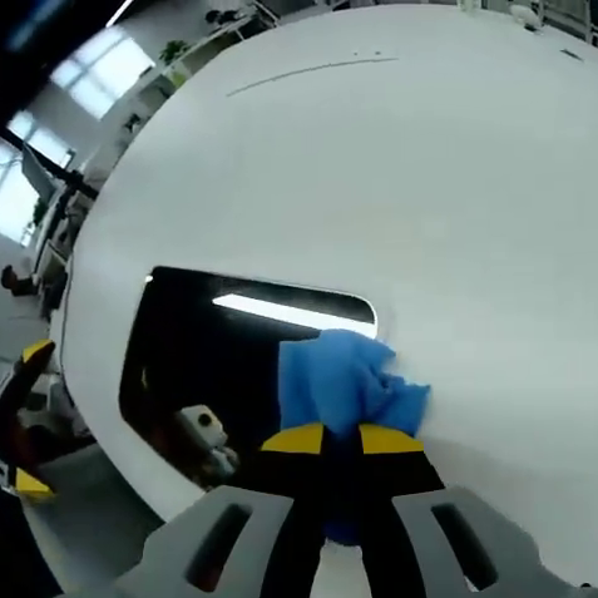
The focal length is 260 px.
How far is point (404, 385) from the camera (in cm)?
11.6
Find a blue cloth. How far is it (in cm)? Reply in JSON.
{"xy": [334, 382], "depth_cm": 10.9}
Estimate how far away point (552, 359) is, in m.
0.108
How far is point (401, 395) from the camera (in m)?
0.113
